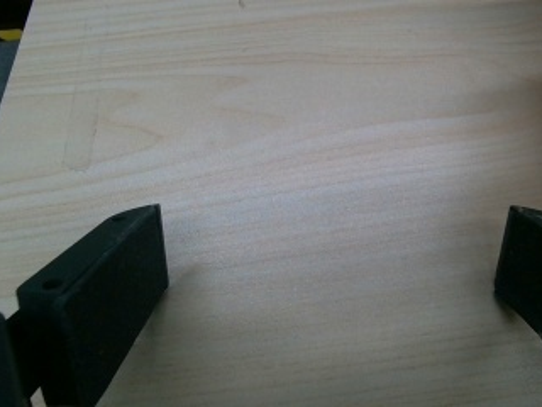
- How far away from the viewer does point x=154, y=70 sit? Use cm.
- 14cm
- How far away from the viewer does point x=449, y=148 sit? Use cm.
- 11cm
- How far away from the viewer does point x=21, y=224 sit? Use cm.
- 12cm
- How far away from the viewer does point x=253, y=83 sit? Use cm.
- 13cm
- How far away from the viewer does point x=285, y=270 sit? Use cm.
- 10cm
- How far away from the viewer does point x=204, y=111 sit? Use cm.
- 13cm
